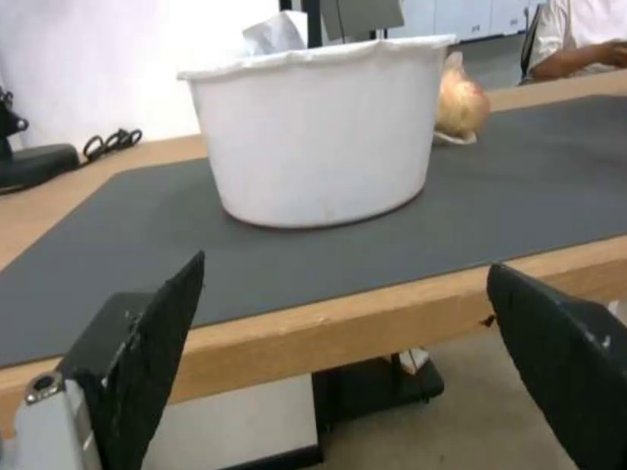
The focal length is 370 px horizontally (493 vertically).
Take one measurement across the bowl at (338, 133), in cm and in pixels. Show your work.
Actual size ≈ 17.8 cm
Edges: (207, 152), (434, 120)
Apparent size = sqrt((434 - 207)^2 + (152 - 120)^2) = 229 px
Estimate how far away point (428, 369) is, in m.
1.284
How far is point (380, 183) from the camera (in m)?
0.269
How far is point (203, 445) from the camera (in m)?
1.042
